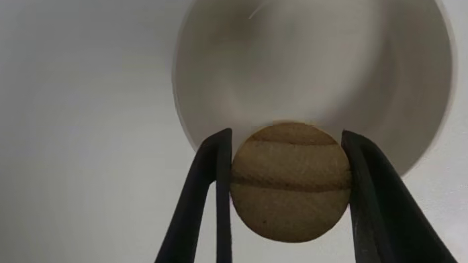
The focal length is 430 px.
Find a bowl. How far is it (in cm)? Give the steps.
Pixel: (419, 32)
Edge pixels: (179, 28), (455, 62)
Size in the image = sqrt((455 - 179)^2 + (62 - 28)^2) = 278 px
True size ≈ 11.2 cm
Distance = focal length * true size / size in the image = 430 * 11.2 / 278 = 17.3 cm
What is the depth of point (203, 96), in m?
0.213
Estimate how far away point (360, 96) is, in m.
0.225
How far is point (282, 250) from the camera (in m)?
0.253
